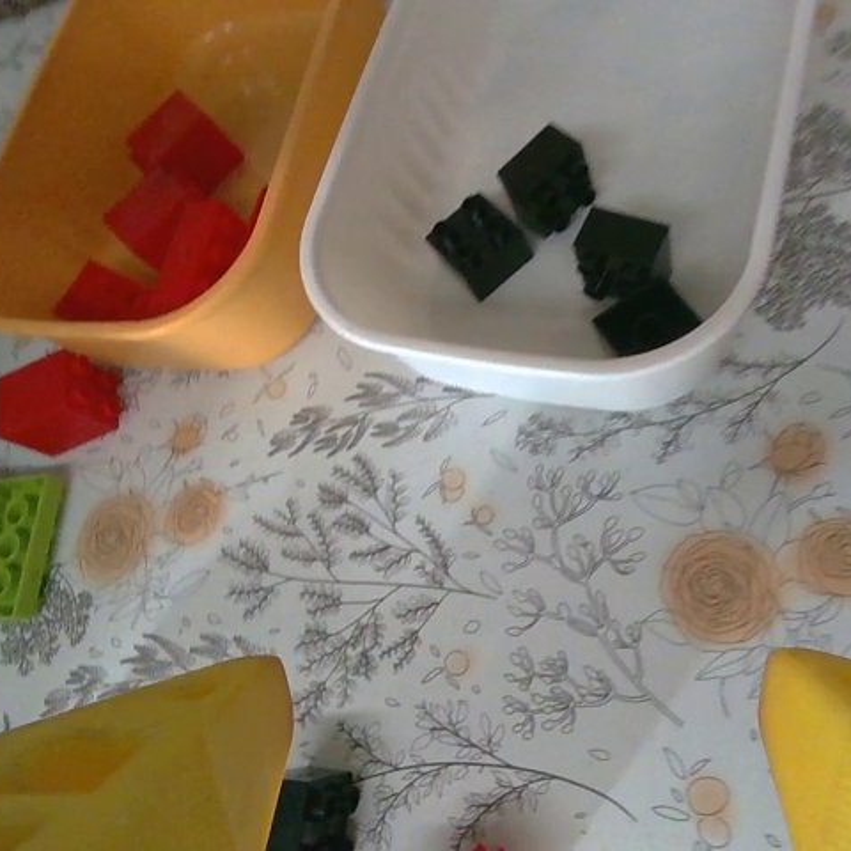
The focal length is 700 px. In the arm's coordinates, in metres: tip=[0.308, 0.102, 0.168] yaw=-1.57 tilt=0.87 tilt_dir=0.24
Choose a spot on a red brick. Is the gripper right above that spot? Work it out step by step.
Red brick: at (57, 399)
Going straight down, the gripper lands at: (649, 703)
Offset right in the picture ≈ -0.244 m
Offset up in the picture ≈ 0.129 m
Picture right, in the arm's axes = (cos(yaw), sin(yaw)) = (cos(-1.57), sin(-1.57)) = (0.001, -1.000)
Picture up, in the arm's axes = (-sin(yaw), cos(yaw)) = (1.000, 0.001)
Move = offset right × picture right + offset up × picture up = -0.244 × (0.001, -1.000) + 0.129 × (1.000, 0.001) = (0.129, 0.244) m
Target = tip + move = (0.308, 0.102) + (0.129, 0.244) = (0.437, 0.346) m
Length of the move = √(0.129² + 0.244²) = 0.276 m
Lined up (within 0.02 m)? 0.276 ≥ 0.02, so no
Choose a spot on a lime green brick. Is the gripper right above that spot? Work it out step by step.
Lime green brick: at (11, 541)
Going straight down, the gripper lands at: (649, 703)
Offset right in the picture ≈ -0.280 m
Offset up in the picture ≈ 0.074 m
Picture right, in the arm's axes = (cos(yaw), sin(yaw)) = (cos(-1.57), sin(-1.57)) = (0.001, -1.000)
Picture up, in the arm's axes = (-sin(yaw), cos(yaw)) = (1.000, 0.001)
Move = offset right × picture right + offset up × picture up = -0.280 × (0.001, -1.000) + 0.074 × (1.000, 0.001) = (0.074, 0.280) m
Target = tip + move = (0.308, 0.102) + (0.074, 0.280) = (0.382, 0.382) m
Length of the move = √(0.074² + 0.280²) = 0.290 m
Lined up (within 0.02 m)? 0.290 ≥ 0.02, so no
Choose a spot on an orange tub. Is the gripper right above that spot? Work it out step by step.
Orange tub: at (107, 91)
Going straight down, the gripper lands at: (649, 703)
Offset right in the picture ≈ -0.250 m
Offset up in the picture ≈ 0.305 m
Picture right, in the arm's axes = (cos(yaw), sin(yaw)) = (cos(-1.57), sin(-1.57)) = (0.001, -1.000)
Picture up, in the arm's axes = (-sin(yaw), cos(yaw)) = (1.000, 0.001)
Move = offset right × picture right + offset up × picture up = -0.250 × (0.001, -1.000) + 0.305 × (1.000, 0.001) = (0.305, 0.250) m
Target = tip + move = (0.308, 0.102) + (0.305, 0.250) = (0.613, 0.352) m
Length of the move = √(0.305² + 0.250²) = 0.394 m
Lined up (within 0.02 m)? 0.394 ≥ 0.02, so no
